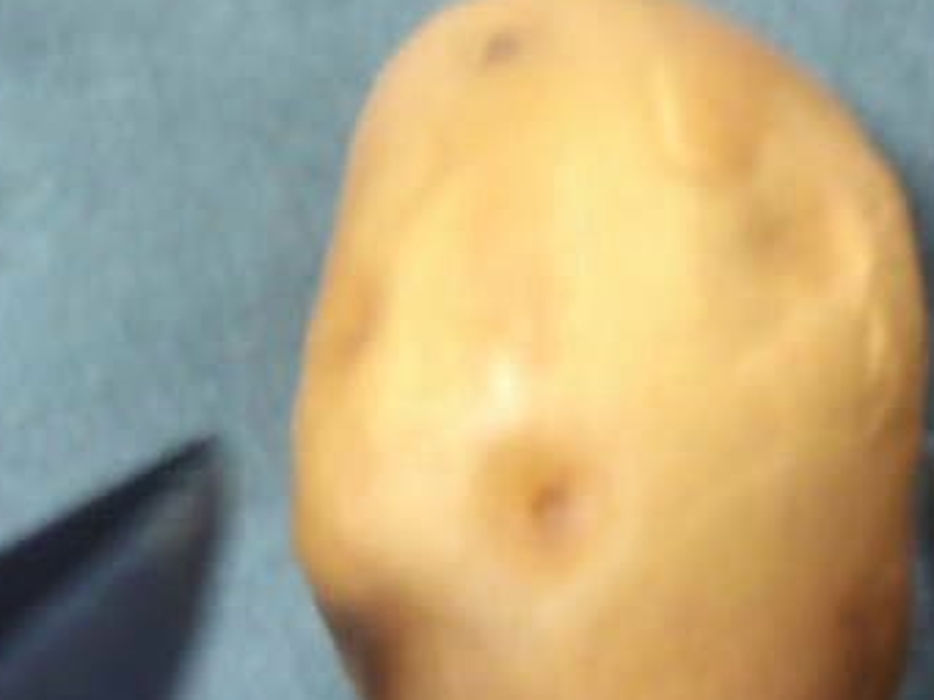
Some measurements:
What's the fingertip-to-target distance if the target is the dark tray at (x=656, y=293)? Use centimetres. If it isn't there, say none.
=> none
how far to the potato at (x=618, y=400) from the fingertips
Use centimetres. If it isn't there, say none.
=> About 4.0 cm.
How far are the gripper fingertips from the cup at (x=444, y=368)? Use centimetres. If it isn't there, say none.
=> none
